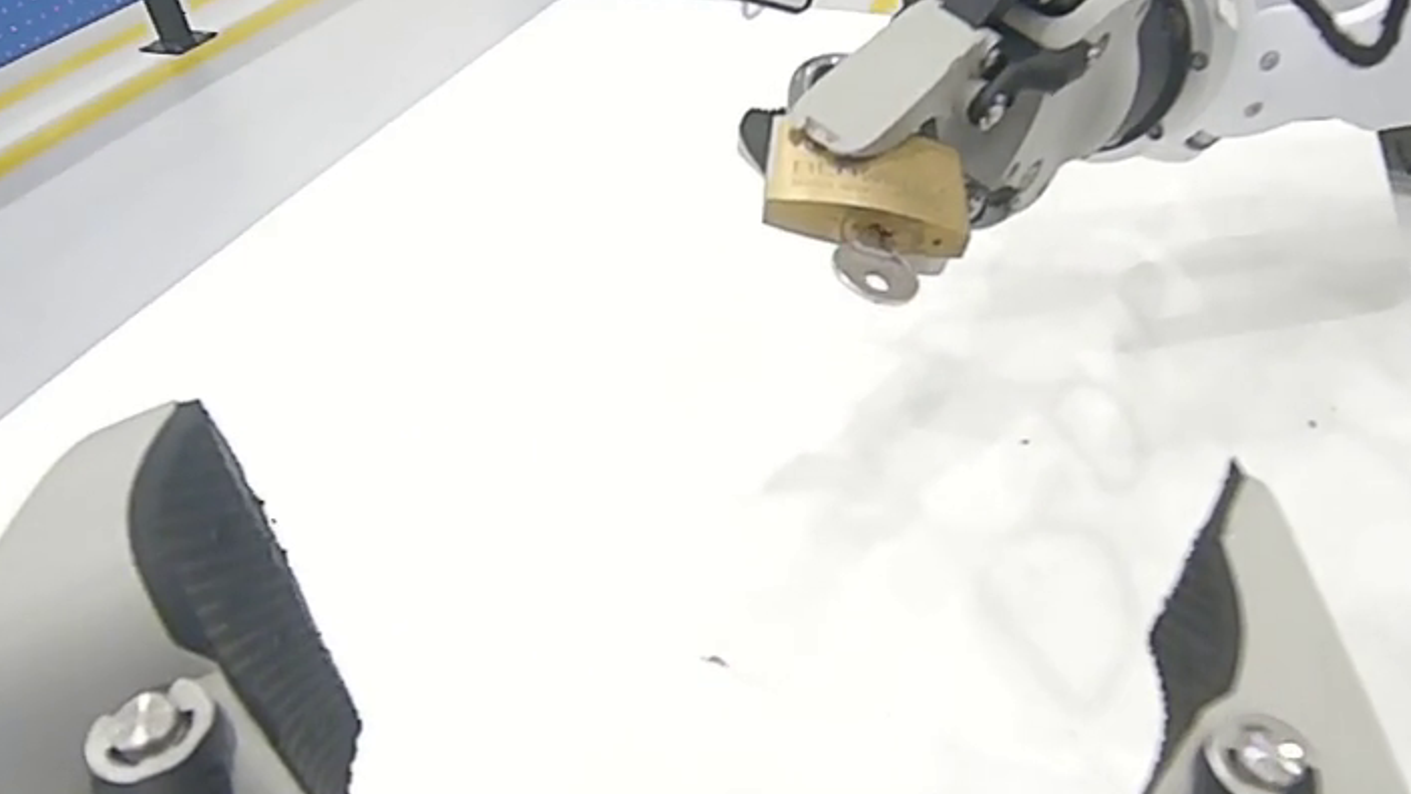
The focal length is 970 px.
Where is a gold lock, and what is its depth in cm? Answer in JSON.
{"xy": [901, 197], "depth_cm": 20.8}
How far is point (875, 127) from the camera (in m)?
0.209
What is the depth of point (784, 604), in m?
0.333
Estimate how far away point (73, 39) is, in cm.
225.2
